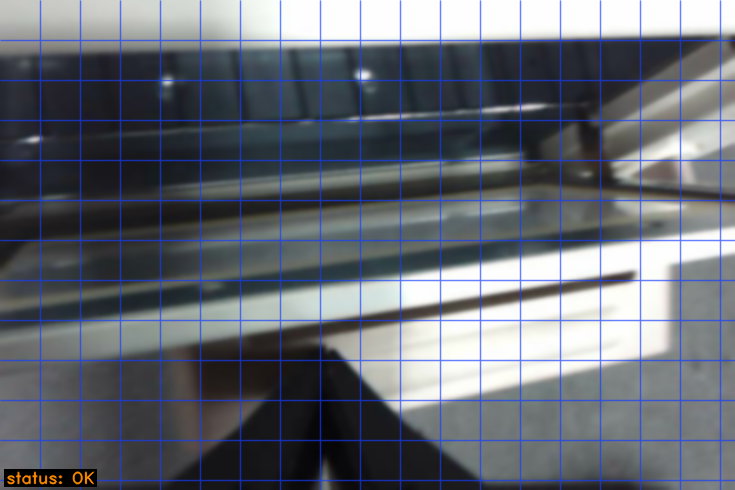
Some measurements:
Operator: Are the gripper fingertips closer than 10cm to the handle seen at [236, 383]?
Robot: Yes
